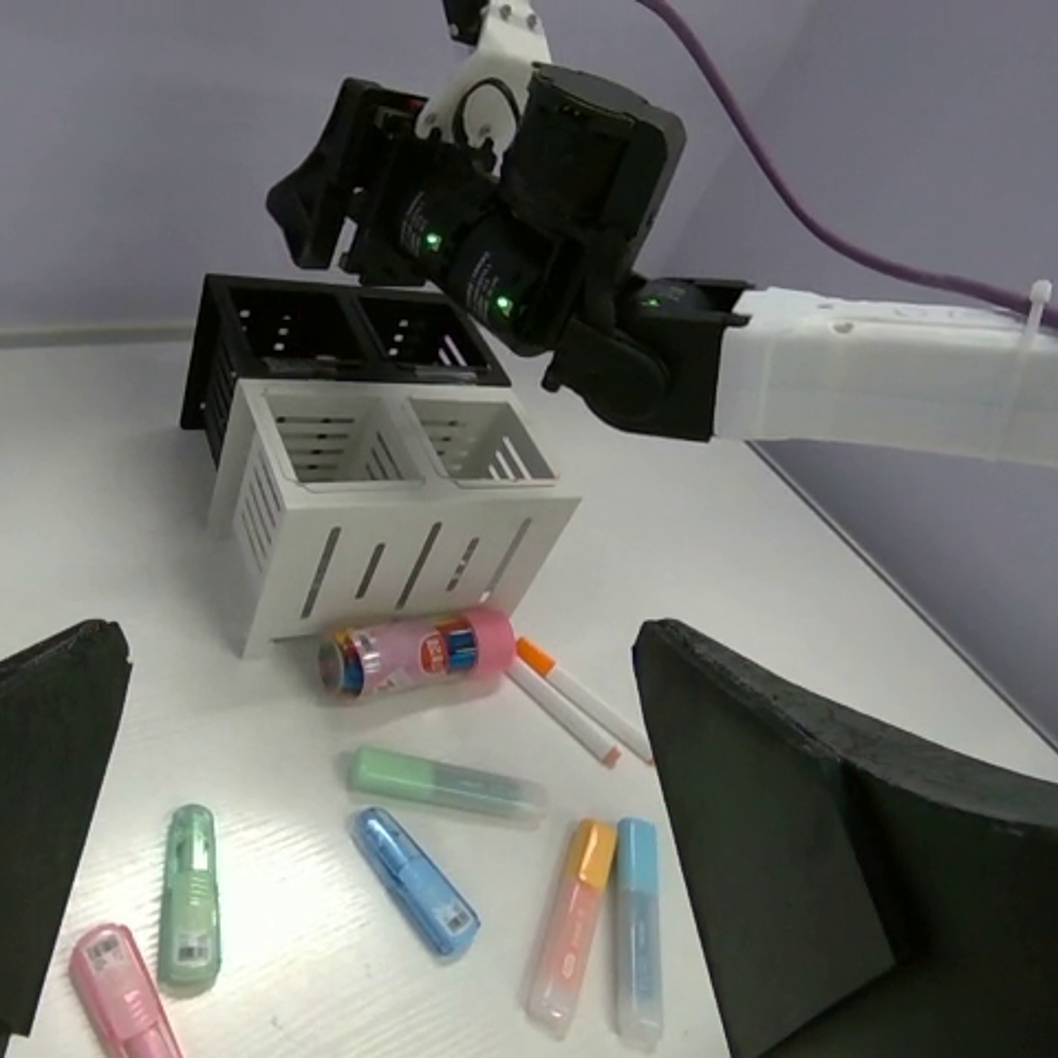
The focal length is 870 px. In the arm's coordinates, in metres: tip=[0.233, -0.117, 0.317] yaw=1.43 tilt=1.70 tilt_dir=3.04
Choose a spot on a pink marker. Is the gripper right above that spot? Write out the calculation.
Pink marker: pixel (113, 986)
Going straight down, the gripper lands: below the picture
Offset right in the picture ~ -0.034 m
Offset up in the picture ~ 0.038 m
Picture right, in the arm's axes = (cos(yaw), sin(yaw)) = (cos(1.43), sin(1.43)) = (0.140, 0.990)
Picture up, in the arm's axes = (-sin(yaw), cos(yaw)) = (-0.990, 0.140)
Move = offset right * picture right + offset up * picture up = -0.034 * (0.140, 0.990) + 0.038 * (-0.990, 0.140) = (-0.042, -0.028) m
New position = tip + move = (0.233, -0.117) + (-0.042, -0.028) = (0.191, -0.145) m
Length of the move = sqrt((-0.042)**2 + (-0.028)**2) = 0.050 m
Lined up (within 0.02 m)? 0.050 >= 0.02, so no
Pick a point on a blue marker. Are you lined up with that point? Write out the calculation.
Blue marker: pixel (422, 891)
Going straight down, the gripper lands: below the picture
Offset right in the picture ~ 0.106 m
Offset up in the picture ~ 0.099 m
Picture right, in the arm's axes = (cos(yaw), sin(yaw)) = (cos(1.43), sin(1.43)) = (0.140, 0.990)
Picture up, in the arm's axes = (-sin(yaw), cos(yaw)) = (-0.990, 0.140)
Move = offset right * picture right + offset up * picture up = 0.106 * (0.140, 0.990) + 0.099 * (-0.990, 0.140) = (-0.083, 0.119) m
New position = tip + move = (0.233, -0.117) + (-0.083, 0.119) = (0.150, 0.002) m
Length of the move = sqrt((-0.083)**2 + 0.119**2) = 0.145 m
Lined up (within 0.02 m)? 0.145 >= 0.02, so no
